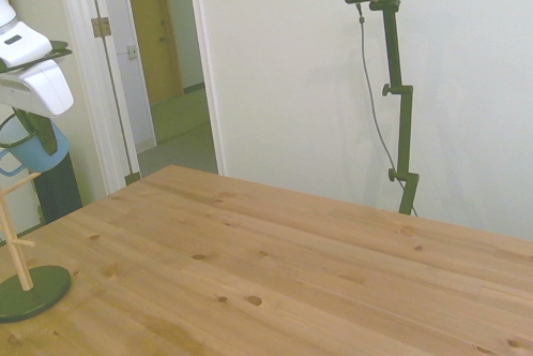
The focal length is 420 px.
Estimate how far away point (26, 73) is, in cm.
53.9
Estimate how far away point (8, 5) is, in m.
0.56
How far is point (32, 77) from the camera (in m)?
0.54
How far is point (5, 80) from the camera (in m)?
0.59
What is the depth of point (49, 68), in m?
0.56
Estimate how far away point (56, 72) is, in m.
0.56
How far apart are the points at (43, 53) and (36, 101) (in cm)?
6.8
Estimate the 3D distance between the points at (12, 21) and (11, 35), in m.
0.02
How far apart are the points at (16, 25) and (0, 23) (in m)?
0.03
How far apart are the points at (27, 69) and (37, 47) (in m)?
0.03
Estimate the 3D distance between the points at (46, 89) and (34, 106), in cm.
5.0
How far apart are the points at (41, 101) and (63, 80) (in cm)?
4.0
